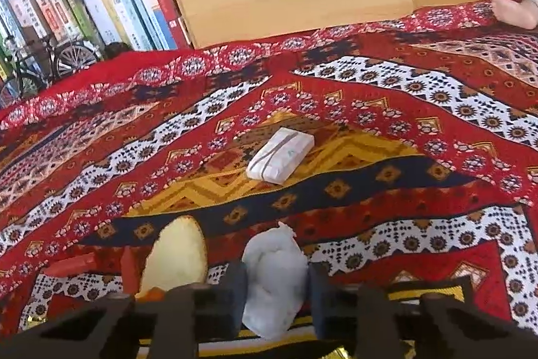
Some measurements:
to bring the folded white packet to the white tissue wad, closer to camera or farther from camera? closer
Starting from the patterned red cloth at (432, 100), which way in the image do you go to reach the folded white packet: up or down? down
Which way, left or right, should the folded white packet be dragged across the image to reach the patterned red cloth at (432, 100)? right
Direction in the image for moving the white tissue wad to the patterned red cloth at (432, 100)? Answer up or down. up
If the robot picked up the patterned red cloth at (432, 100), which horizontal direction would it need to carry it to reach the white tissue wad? left
